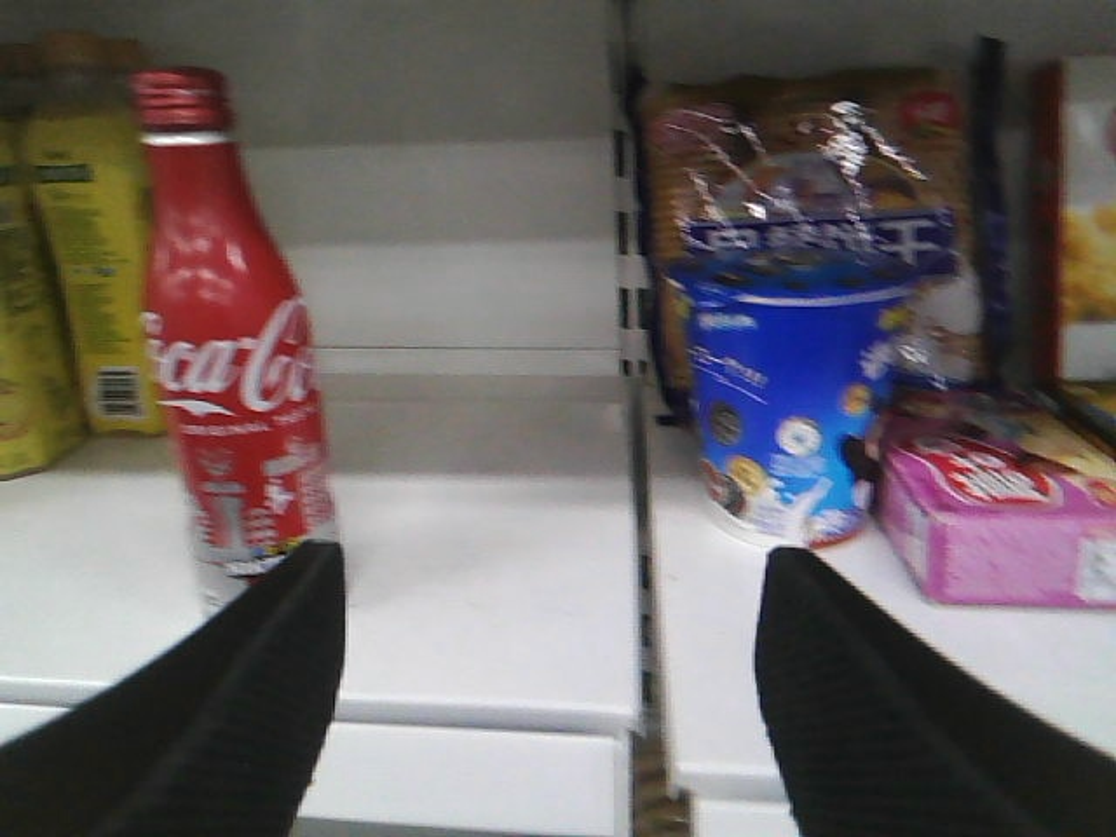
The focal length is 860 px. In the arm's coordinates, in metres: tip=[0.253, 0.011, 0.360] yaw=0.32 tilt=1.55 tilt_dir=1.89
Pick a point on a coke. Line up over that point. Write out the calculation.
Coke: pixel (225, 332)
Going straight down, the gripper lands: below the picture
Offset right in the picture ~ -0.101 m
Offset up in the picture ~ 0.156 m
Picture right, in the arm's axes = (cos(yaw), sin(yaw)) = (cos(0.32), sin(0.32)) = (0.949, 0.315)
Picture up, in the arm's axes = (-sin(yaw), cos(yaw)) = (-0.315, 0.949)
Move = offset right * picture right + offset up * picture up = -0.101 * (0.949, 0.315) + 0.156 * (-0.315, 0.949) = (-0.145, 0.116) m
Target = tip + move = (0.253, 0.011) + (-0.145, 0.116) = (0.108, 0.127) m
Distance to move = sqrt((-0.145)**2 + 0.116**2) = 0.186 m
Already lined up (within 0.02 m)? 0.186 >= 0.02, so no
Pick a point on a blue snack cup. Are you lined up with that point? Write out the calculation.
Blue snack cup: pixel (792, 382)
Going straight down, the gripper lands: below the picture
Offset right in the picture ~ 0.090 m
Offset up in the picture ~ 0.202 m
Picture right, in the arm's axes = (cos(yaw), sin(yaw)) = (cos(0.32), sin(0.32)) = (0.949, 0.315)
Picture up, in the arm's axes = (-sin(yaw), cos(yaw)) = (-0.315, 0.949)
Move = offset right * picture right + offset up * picture up = 0.090 * (0.949, 0.315) + 0.202 * (-0.315, 0.949) = (0.022, 0.220) m
Target = tip + move = (0.253, 0.011) + (0.022, 0.220) = (0.275, 0.231) m
Distance to move = sqrt(0.022**2 + 0.220**2) = 0.221 m
Lined up (within 0.02 m)? 0.221 >= 0.02, so no
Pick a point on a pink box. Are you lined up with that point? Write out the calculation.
Pink box: pixel (1003, 515)
Going straight down, the gripper lands: below the picture
Offset right in the picture ~ 0.154 m
Offset up in the picture ~ 0.159 m
Picture right, in the arm's axes = (cos(yaw), sin(yaw)) = (cos(0.32), sin(0.32)) = (0.949, 0.315)
Picture up, in the arm's axes = (-sin(yaw), cos(yaw)) = (-0.315, 0.949)
Move = offset right * picture right + offset up * picture up = 0.154 * (0.949, 0.315) + 0.159 * (-0.315, 0.949) = (0.096, 0.199) m
Target = tip + move = (0.253, 0.011) + (0.096, 0.199) = (0.349, 0.210) m
Distance to move = sqrt(0.096**2 + 0.199**2) = 0.221 m
Lined up (within 0.02 m)? 0.221 >= 0.02, so no
